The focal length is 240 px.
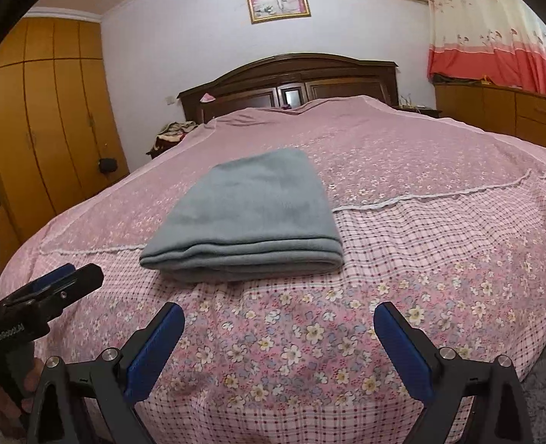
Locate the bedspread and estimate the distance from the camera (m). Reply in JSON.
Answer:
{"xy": [433, 228], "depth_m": 0.178}

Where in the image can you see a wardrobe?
[46, 125]

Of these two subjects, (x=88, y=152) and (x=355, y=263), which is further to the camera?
(x=88, y=152)

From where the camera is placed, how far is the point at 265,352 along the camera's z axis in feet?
0.414

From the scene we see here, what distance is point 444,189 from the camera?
0.772 ft

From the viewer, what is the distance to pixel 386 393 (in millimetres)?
90

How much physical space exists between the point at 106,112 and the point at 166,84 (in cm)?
85.4

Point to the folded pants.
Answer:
(253, 213)

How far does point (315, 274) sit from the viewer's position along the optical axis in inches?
6.71

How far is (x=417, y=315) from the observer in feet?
0.391

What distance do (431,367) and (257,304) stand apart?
122 mm

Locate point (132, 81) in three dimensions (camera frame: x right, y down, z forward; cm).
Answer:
(-170.2, -173.0, 214.0)

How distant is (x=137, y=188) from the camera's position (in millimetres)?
602

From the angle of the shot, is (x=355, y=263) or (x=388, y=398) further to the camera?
(x=355, y=263)

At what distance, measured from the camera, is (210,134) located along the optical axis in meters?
1.653

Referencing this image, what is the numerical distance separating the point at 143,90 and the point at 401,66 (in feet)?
9.706

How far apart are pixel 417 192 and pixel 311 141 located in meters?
0.393

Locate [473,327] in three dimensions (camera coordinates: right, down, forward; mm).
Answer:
(125, 63, 98)

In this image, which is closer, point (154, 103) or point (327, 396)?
point (327, 396)

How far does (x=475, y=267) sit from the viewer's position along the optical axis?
132 millimetres
